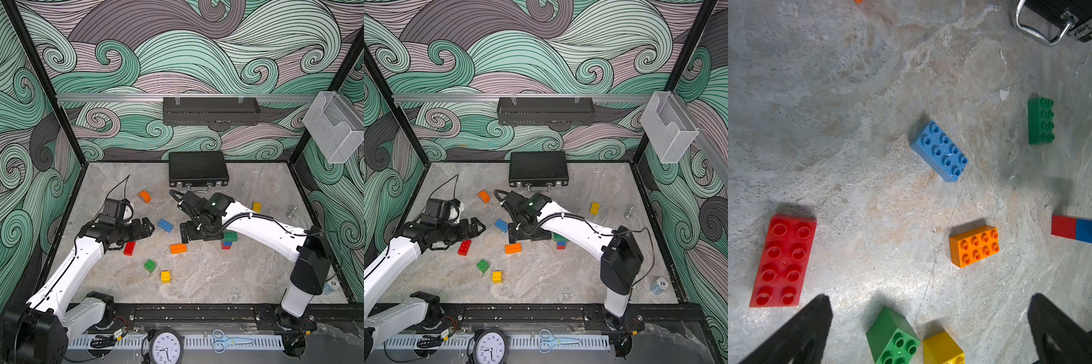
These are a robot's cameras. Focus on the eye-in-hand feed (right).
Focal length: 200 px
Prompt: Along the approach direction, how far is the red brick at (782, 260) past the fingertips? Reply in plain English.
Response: Ignoring sideways offset, the red brick at (782, 260) is ahead of the fingertips along the gripper's pointing direction by 55 millimetres.

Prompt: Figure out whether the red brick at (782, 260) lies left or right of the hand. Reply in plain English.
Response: Relative to the end effector, the red brick at (782, 260) falls on the left.

